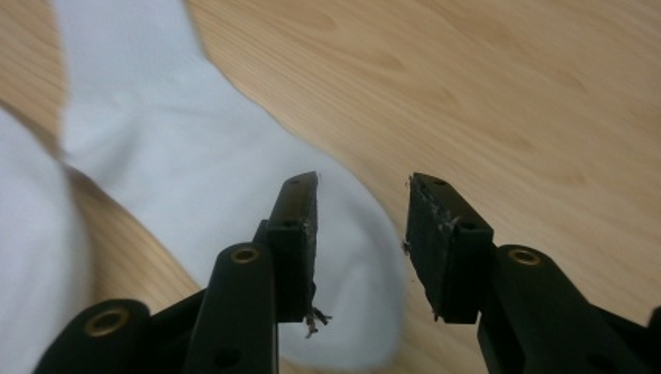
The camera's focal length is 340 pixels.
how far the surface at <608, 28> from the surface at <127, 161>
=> 0.306 m
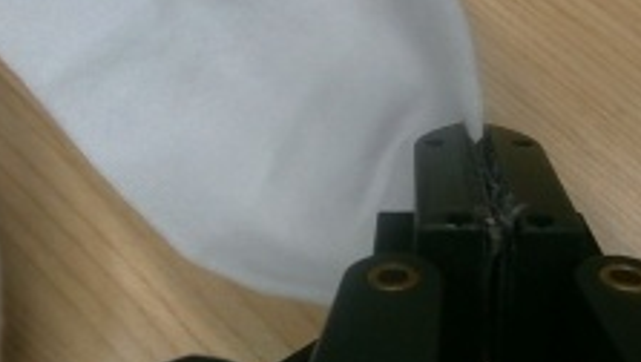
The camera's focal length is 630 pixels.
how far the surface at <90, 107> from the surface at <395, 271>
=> 0.092 m
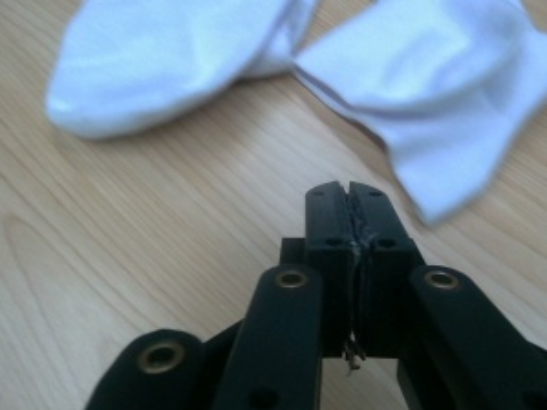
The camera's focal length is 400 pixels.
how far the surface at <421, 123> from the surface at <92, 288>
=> 0.125 m
